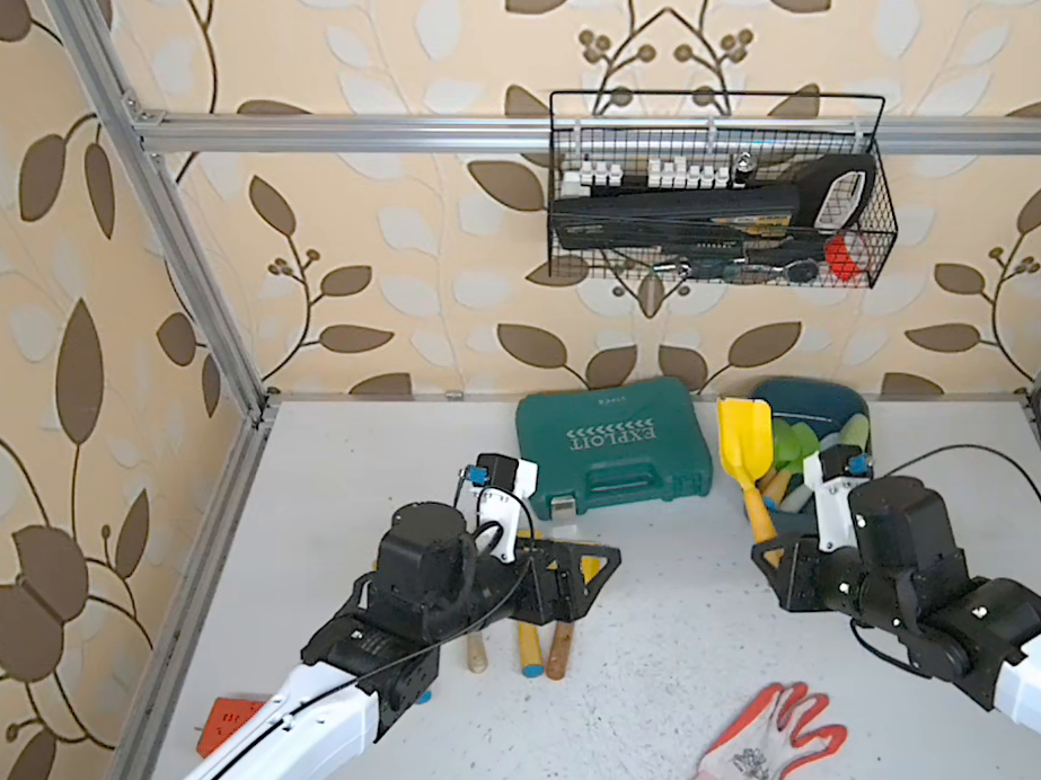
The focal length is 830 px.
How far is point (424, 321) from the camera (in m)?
1.163
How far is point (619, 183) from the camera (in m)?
0.861
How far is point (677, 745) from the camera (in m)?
0.903
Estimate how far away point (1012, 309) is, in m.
1.142
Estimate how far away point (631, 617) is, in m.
1.005
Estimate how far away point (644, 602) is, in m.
1.017
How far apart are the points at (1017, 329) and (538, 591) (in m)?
0.854
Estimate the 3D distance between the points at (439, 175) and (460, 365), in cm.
30.9
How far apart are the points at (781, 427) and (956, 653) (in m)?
0.658
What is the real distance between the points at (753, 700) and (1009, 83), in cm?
73.0
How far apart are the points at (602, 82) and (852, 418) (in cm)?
54.6
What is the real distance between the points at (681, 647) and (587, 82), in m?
0.645
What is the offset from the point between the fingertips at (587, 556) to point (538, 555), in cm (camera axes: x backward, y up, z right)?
9.9, 1.0, -3.9
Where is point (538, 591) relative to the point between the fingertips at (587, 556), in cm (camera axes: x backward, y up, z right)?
10.1, -2.0, -3.9
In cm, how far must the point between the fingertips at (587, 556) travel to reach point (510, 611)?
11.5
